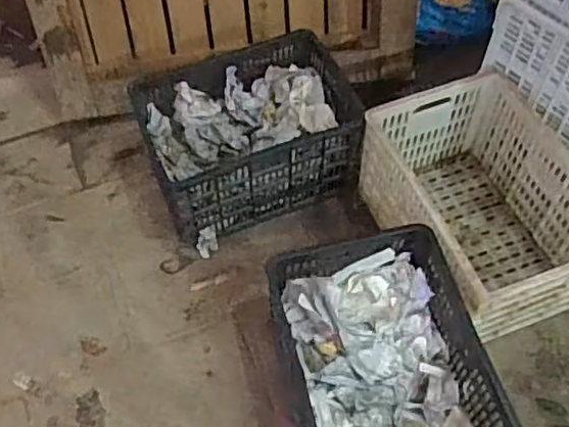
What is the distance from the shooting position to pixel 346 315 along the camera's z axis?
1348mm

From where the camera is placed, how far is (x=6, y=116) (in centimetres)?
178.2

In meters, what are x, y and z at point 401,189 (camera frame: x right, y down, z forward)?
(0.258, -0.053, 1.420)

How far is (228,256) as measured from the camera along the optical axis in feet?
5.178

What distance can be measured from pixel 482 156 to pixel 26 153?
121.4 centimetres

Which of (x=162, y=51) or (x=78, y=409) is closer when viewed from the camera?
(x=78, y=409)

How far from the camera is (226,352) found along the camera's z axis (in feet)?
4.758

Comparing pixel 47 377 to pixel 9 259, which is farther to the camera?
pixel 9 259

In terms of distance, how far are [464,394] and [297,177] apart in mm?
610

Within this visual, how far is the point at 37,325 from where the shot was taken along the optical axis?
58.45 inches

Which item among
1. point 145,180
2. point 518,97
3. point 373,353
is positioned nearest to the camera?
point 373,353

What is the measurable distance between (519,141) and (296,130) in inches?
20.53

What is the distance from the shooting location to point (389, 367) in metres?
1.310

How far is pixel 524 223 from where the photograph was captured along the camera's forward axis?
1606mm

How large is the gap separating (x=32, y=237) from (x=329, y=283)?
78.8cm

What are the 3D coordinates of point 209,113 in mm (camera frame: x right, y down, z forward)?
(-181, -242, 1545)

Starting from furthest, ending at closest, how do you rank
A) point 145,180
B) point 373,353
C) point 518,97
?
point 145,180 > point 518,97 > point 373,353

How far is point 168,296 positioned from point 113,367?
0.675 ft

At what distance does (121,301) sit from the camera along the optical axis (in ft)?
4.951

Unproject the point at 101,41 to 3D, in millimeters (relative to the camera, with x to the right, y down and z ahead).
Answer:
(-493, -464, 1702)

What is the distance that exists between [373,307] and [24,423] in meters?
0.784

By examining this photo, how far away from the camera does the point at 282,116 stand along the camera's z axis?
5.243 feet
